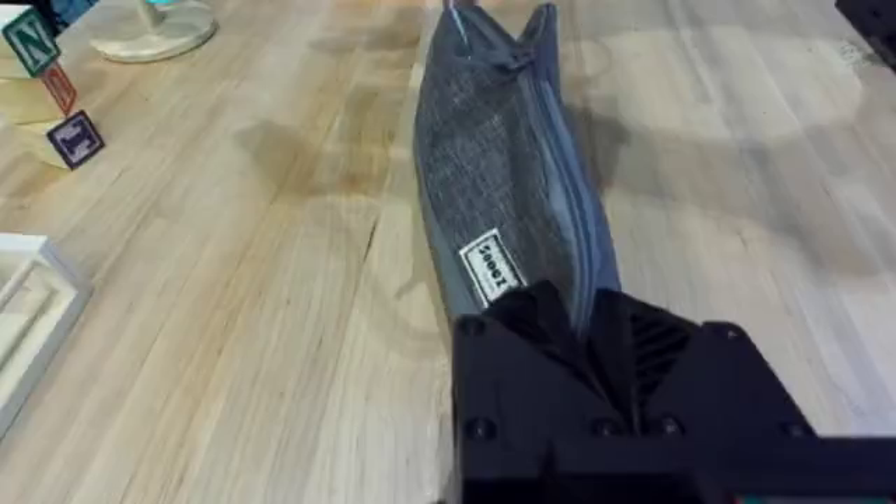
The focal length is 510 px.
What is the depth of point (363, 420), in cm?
22.1
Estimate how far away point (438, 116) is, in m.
0.26
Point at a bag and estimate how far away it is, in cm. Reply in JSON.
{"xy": [518, 230], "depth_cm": 21.6}
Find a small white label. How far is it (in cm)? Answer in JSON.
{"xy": [490, 265], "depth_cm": 22.1}
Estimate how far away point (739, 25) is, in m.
0.45
